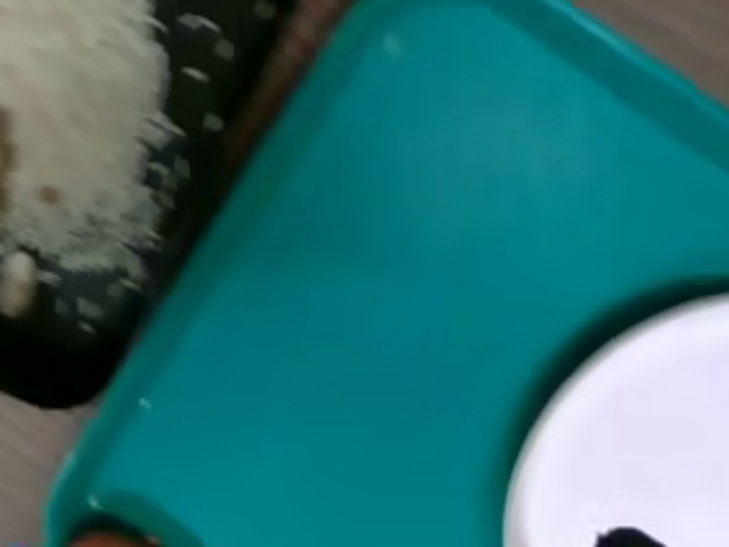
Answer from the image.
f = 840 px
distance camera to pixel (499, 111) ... 313 mm
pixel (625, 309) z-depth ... 338 mm
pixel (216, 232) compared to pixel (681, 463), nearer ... Pixel (216, 232)
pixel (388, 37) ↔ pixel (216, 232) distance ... 94 mm
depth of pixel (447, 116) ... 312 mm
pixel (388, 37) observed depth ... 302 mm
